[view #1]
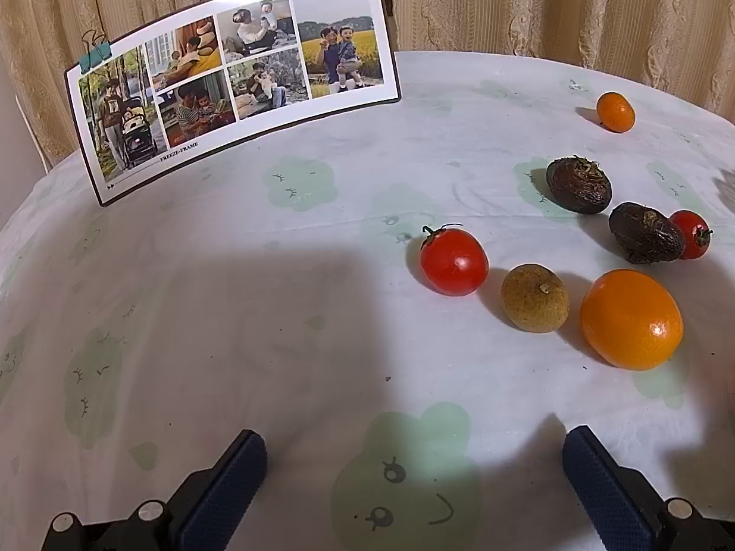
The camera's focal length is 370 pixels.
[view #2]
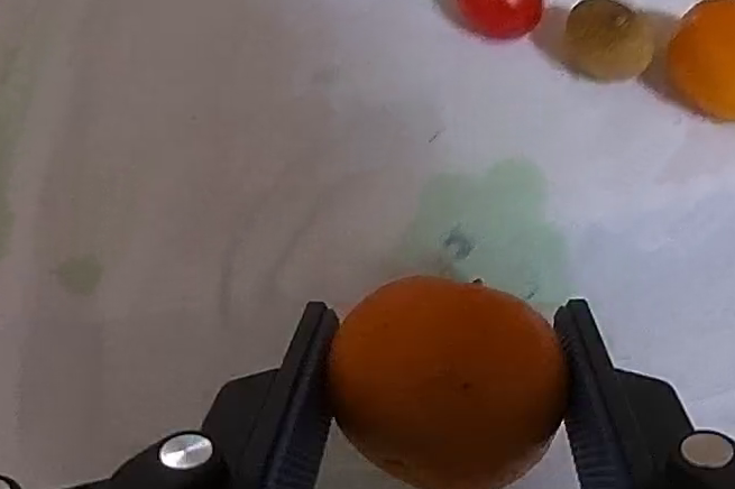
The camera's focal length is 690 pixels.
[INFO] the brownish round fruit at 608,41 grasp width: 27 mm
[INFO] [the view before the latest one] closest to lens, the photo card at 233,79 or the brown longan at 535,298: The brown longan
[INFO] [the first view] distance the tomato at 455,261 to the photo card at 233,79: 259 mm
